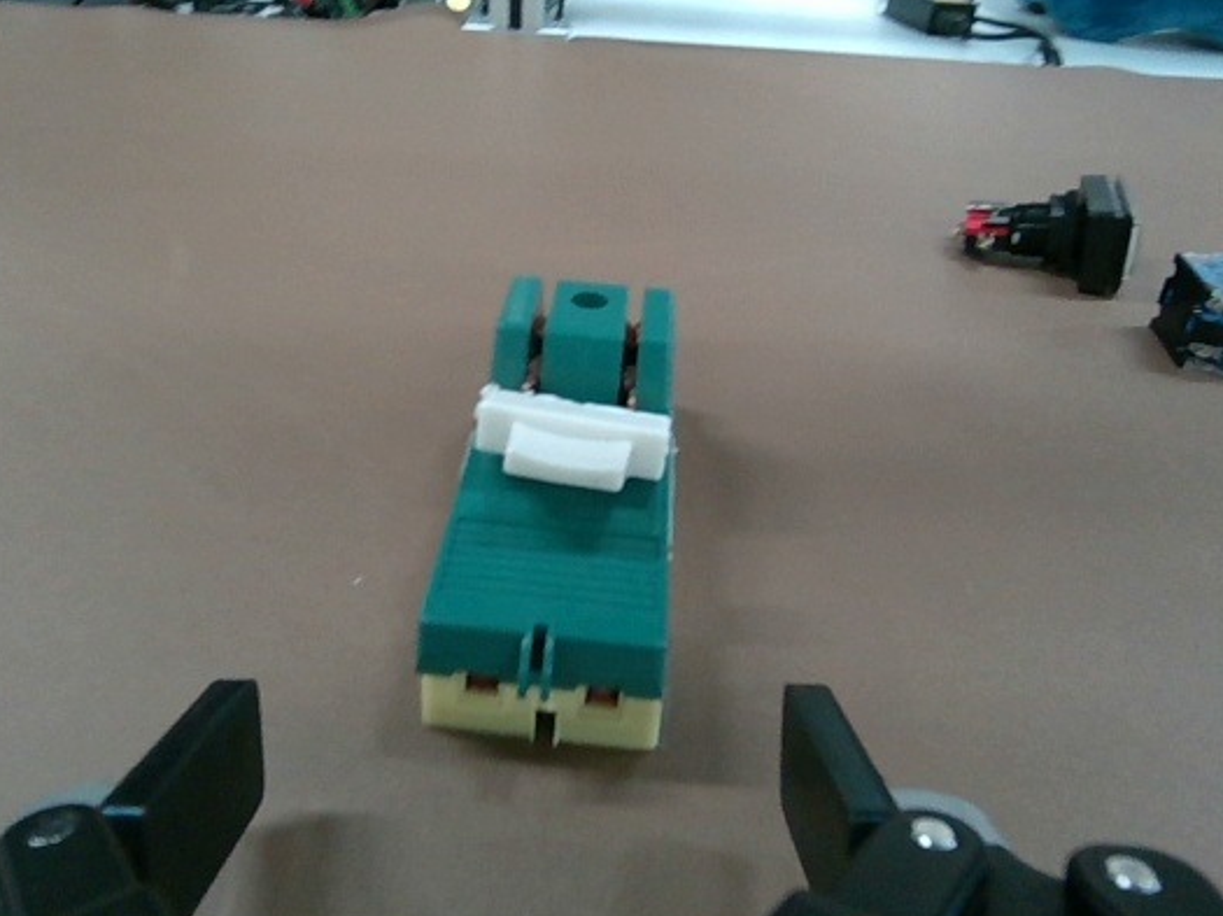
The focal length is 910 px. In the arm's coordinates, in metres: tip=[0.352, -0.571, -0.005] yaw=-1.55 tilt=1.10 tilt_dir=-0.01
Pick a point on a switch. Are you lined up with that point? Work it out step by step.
Switch: at (550, 527)
Where the gripper would land if it went straight down: (521, 736)
Gap right in the image ≈ 0.003 m
Gap up in the image ≈ 0.024 m
Image right, in the arm's axes = (cos(yaw), sin(yaw)) = (cos(-1.55), sin(-1.55)) = (0.021, -1.000)
Image up, in the arm's axes = (-sin(yaw), cos(yaw)) = (1.000, 0.021)
Move = gap right · image right + gap up · image up = 0.003 · (0.021, -1.000) + 0.024 · (1.000, 0.021) = (0.024, -0.002) m
Goal = tip + move = (0.352, -0.571) + (0.024, -0.002) = (0.376, -0.573) m
Distance to move = √(0.024² + (-0.002)²) = 0.024 m
Lined up (within 0.02 m)? 0.024 ≥ 0.02, so no
